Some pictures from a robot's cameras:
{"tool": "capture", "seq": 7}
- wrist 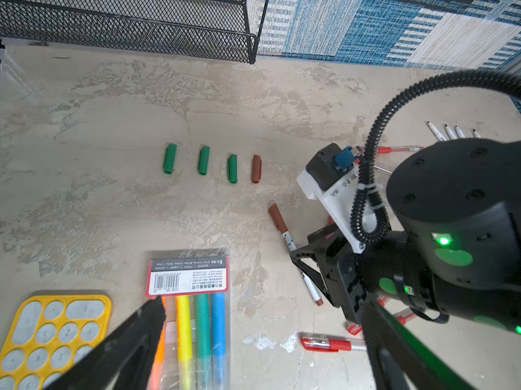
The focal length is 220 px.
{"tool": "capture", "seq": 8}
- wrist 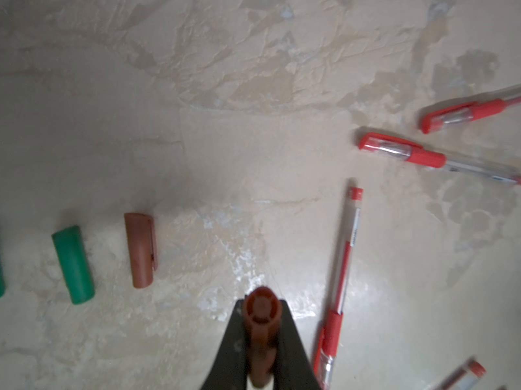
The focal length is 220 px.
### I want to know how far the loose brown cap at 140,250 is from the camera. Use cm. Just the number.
13.1

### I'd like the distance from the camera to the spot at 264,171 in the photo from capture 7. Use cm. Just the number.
34.6

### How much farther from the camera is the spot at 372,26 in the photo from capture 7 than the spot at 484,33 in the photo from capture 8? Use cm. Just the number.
28.1

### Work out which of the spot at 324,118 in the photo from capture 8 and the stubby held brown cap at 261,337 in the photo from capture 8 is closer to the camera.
stubby held brown cap at 261,337 in the photo from capture 8

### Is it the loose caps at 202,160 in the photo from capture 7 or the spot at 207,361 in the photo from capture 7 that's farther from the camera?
loose caps at 202,160 in the photo from capture 7

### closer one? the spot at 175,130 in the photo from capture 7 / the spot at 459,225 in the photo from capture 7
spot at 459,225 in the photo from capture 7

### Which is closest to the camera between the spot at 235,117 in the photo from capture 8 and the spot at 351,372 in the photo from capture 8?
spot at 235,117 in the photo from capture 8

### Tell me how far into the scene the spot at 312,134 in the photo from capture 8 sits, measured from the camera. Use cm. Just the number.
14.8

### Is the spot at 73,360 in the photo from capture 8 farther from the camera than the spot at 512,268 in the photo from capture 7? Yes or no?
yes

